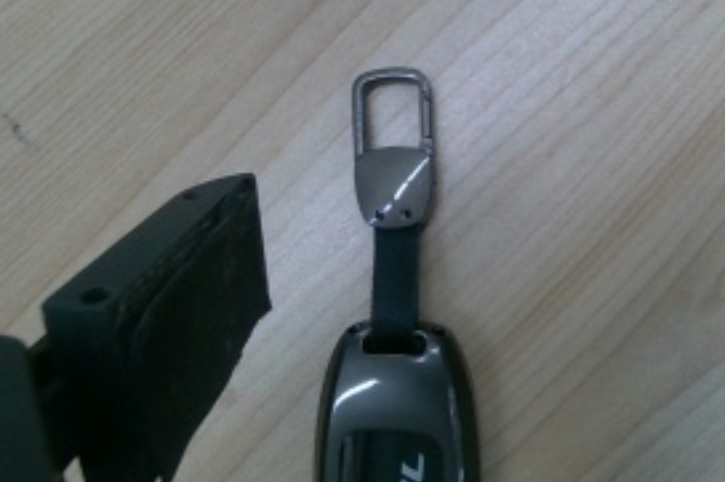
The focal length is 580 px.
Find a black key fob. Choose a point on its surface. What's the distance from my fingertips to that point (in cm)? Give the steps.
Where the fingertips would meet: at (502, 203), depth ≈ 11.4 cm
Black key fob: at (395, 435), depth ≈ 14.0 cm
Ahead = object depth - fingertip depth = 14.0 - 11.4 = 2.6 cm
Right of the fingertips ≈ -2.4 cm
Down from the fingertips ≈ 5.8 cm
Total distance = √(ahead² + right² + down²) = √(2.6² + (-2.4)² + 5.8²) = 6.8 cm
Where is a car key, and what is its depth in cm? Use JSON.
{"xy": [395, 398], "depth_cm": 14.0}
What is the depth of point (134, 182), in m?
0.167
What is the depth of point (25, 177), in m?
0.170
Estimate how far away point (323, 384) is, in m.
0.147
